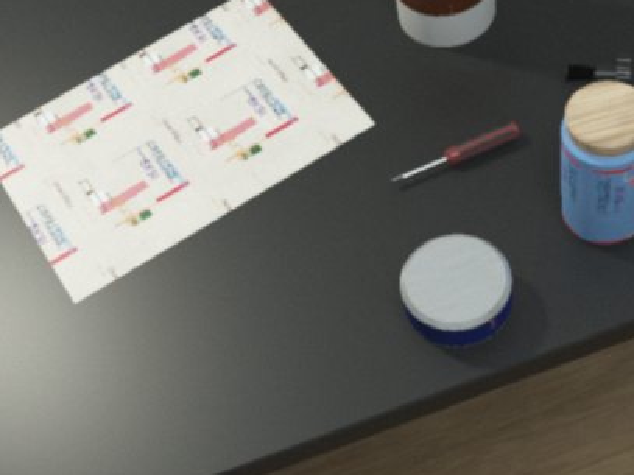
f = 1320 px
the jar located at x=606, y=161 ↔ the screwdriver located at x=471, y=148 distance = 0.169 meters
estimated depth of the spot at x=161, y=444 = 1.010 meters
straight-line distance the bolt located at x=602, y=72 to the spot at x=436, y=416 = 0.750 meters
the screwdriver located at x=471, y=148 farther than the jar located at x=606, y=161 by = 0.147 meters
